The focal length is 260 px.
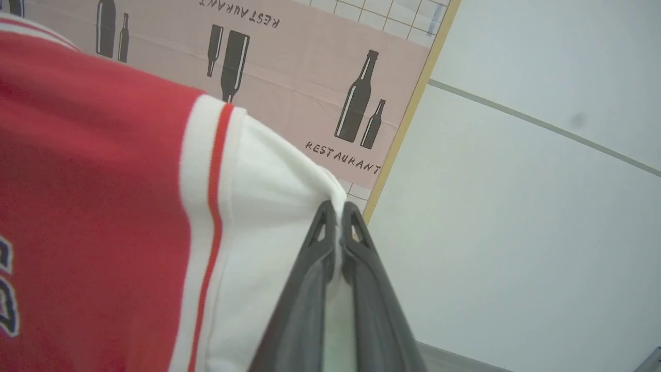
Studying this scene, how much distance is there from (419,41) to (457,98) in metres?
0.239

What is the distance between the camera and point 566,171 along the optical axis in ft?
2.373

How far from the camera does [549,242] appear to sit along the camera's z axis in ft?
2.572

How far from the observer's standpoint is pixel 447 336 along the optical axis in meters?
0.903

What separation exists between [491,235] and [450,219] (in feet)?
0.469

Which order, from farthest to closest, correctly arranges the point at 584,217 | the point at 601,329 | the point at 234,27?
the point at 601,329
the point at 584,217
the point at 234,27

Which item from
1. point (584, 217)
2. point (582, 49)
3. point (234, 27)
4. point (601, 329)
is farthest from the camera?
point (601, 329)

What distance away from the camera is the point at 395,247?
81.9cm

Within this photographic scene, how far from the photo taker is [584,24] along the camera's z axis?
628 millimetres

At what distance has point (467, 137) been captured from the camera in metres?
0.711

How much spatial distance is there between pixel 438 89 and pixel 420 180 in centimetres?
25.4

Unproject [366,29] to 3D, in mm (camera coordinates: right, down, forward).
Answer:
(71, -315, 506)

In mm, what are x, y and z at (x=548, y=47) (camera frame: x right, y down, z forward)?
(573, -367, 649)

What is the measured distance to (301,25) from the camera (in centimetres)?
50.8

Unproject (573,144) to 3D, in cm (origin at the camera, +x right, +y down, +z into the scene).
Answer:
(69.1, -11.9, 70.4)

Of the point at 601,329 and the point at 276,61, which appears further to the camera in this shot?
the point at 601,329

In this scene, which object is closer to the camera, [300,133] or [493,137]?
[300,133]

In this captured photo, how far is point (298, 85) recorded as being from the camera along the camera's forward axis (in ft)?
1.778

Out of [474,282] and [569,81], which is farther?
[474,282]

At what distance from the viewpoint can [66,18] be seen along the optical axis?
1.711ft

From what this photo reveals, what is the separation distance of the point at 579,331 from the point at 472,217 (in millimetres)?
636

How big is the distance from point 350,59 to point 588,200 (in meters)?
0.828

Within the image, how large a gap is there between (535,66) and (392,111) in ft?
1.494
